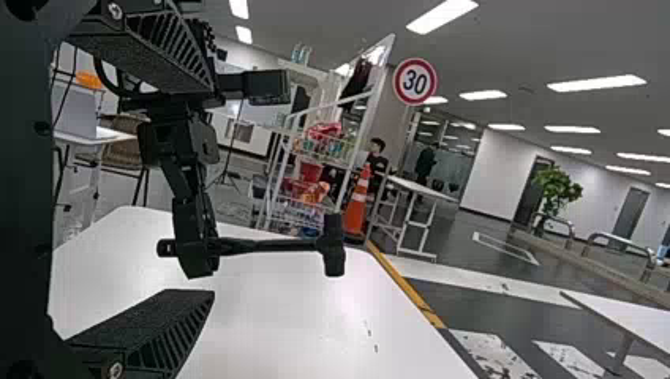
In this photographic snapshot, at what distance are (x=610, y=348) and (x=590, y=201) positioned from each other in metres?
4.674

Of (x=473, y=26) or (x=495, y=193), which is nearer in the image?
(x=473, y=26)

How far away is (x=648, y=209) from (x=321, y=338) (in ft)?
27.680

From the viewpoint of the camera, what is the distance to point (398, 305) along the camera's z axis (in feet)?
2.089

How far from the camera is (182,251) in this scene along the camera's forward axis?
352 millimetres

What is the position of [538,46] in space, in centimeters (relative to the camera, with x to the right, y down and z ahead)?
(224.5, -161.0, 386.8)

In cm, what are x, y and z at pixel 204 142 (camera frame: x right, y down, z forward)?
(-14.8, -4.9, 37.2)

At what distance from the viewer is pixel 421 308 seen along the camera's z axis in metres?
2.421

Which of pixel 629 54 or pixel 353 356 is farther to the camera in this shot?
pixel 629 54

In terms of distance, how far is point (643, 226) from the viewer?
6.496 m

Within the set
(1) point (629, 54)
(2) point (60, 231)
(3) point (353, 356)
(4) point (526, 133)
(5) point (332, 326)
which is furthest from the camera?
(4) point (526, 133)

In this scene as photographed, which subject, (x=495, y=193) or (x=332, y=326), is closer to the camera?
(x=332, y=326)

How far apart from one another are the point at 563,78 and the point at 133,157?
5048mm

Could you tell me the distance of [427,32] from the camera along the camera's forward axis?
4.248m

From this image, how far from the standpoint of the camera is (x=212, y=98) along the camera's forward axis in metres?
0.367

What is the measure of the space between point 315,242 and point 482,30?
4.321m

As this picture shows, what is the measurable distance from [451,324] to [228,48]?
6.116 metres

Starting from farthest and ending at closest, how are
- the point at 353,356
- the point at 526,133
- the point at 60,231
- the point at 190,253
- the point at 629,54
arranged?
the point at 526,133, the point at 629,54, the point at 60,231, the point at 353,356, the point at 190,253

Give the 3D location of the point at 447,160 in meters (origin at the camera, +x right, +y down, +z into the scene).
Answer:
(1.873, -0.483, 5.977)

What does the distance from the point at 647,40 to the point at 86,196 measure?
4.696 m

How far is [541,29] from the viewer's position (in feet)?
11.513

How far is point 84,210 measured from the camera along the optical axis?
1923 mm

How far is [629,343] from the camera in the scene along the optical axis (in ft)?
3.467
